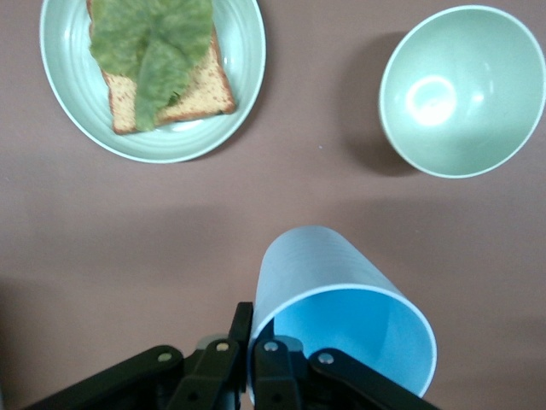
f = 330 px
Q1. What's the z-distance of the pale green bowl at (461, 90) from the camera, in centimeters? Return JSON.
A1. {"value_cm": 30.7}

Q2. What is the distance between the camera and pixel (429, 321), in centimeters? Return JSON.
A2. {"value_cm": 36.8}

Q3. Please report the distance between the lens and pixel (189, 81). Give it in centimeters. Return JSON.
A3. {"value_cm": 29.2}

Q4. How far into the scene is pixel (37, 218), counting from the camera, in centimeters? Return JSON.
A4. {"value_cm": 34.6}

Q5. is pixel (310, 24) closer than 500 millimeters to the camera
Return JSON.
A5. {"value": true}

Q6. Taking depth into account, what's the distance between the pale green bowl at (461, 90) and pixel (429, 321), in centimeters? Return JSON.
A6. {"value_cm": 24.5}

